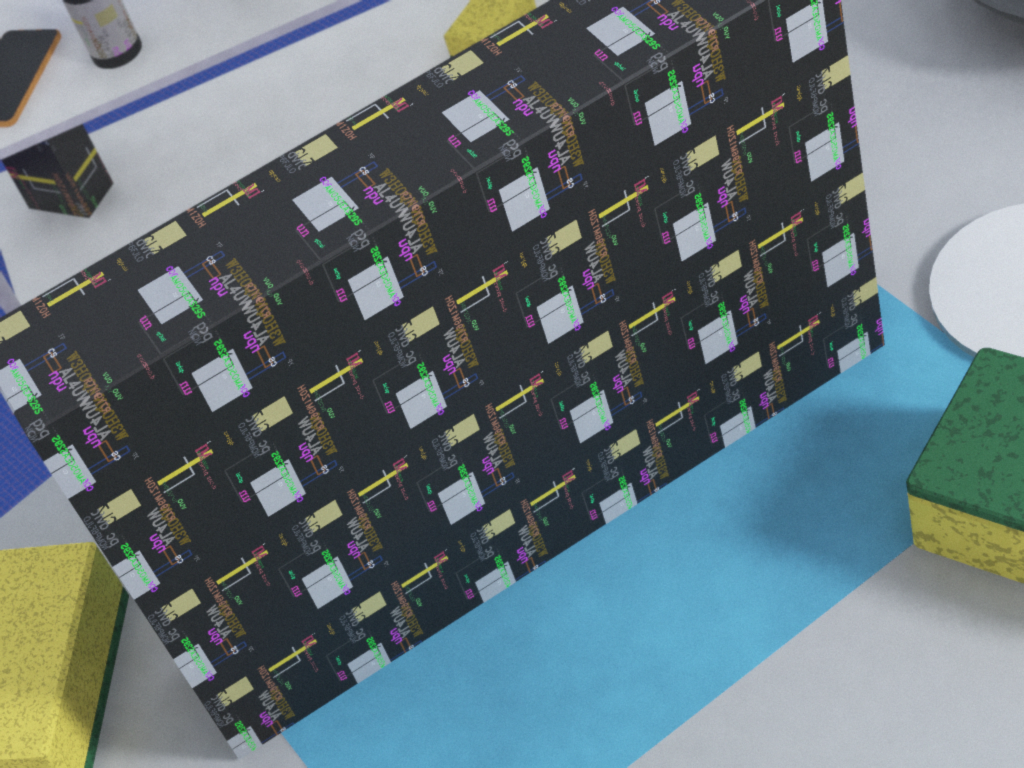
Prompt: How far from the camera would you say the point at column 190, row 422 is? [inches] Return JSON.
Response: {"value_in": 24.1}

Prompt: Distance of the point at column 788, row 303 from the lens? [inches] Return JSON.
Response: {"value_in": 28.8}

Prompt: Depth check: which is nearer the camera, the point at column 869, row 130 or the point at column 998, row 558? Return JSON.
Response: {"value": "point at column 998, row 558"}

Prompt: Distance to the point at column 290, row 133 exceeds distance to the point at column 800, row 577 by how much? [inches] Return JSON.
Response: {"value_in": 65.3}

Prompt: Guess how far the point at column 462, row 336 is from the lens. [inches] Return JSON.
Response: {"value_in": 25.7}

